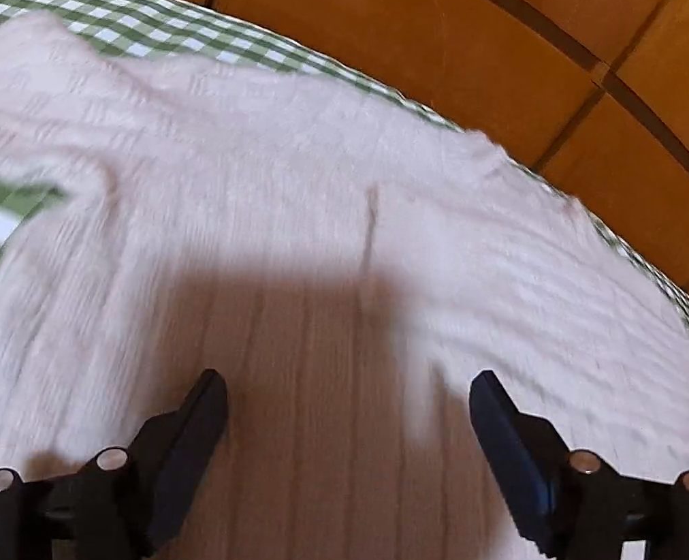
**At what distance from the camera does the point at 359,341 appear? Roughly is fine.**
6 in.

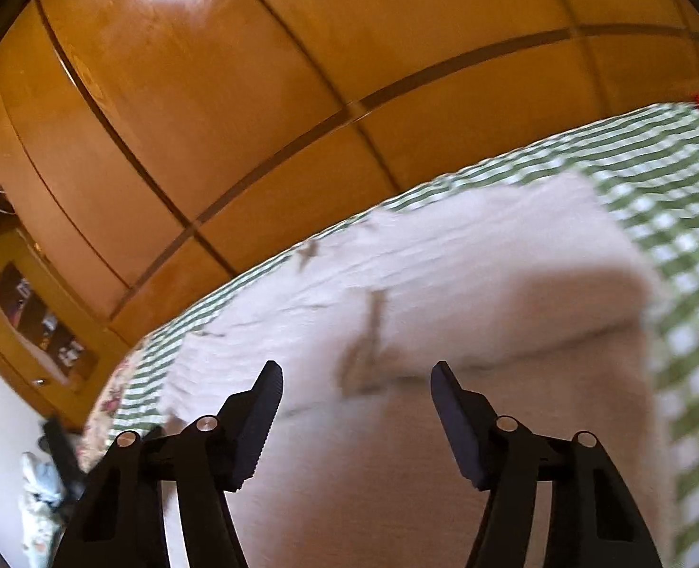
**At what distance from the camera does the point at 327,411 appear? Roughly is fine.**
8 in.

